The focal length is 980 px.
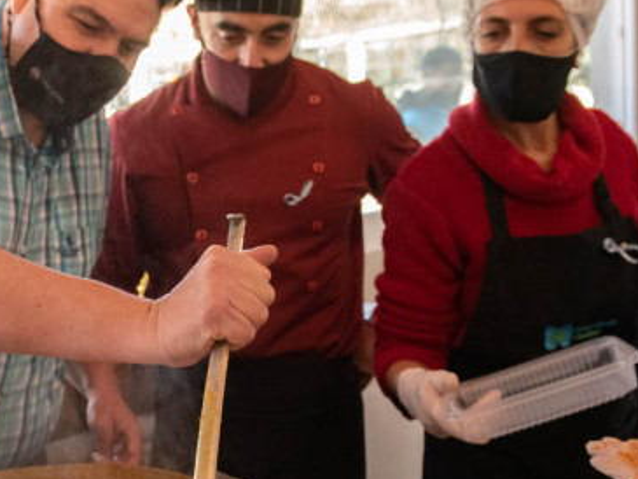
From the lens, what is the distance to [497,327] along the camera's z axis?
206 centimetres

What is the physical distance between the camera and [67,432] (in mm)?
1963

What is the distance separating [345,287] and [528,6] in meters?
0.71

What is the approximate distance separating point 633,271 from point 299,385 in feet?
2.44

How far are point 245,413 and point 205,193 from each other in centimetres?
51

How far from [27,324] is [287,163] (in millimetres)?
1180

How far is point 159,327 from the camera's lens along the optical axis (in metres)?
1.12

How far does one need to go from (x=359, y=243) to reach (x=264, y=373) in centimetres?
43

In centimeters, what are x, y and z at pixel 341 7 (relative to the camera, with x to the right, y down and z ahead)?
(8, -95, 426)

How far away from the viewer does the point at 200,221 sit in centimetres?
218

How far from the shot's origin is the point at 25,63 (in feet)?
4.88

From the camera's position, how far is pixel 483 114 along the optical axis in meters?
2.15

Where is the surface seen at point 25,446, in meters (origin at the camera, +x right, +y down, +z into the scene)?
(-0.50, 0.35, 1.60)

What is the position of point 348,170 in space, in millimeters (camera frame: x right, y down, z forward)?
(62, -155, 2325)

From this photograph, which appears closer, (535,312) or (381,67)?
(535,312)

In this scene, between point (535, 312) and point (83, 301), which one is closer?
point (83, 301)

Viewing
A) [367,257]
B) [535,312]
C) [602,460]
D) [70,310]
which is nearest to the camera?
[70,310]

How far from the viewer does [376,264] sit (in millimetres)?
4113

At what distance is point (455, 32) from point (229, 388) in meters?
2.97

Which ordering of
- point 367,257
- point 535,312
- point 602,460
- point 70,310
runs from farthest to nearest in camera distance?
1. point 367,257
2. point 535,312
3. point 602,460
4. point 70,310

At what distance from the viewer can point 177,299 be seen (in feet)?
3.67

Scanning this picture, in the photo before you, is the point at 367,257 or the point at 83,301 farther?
the point at 367,257

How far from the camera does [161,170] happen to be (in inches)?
86.1
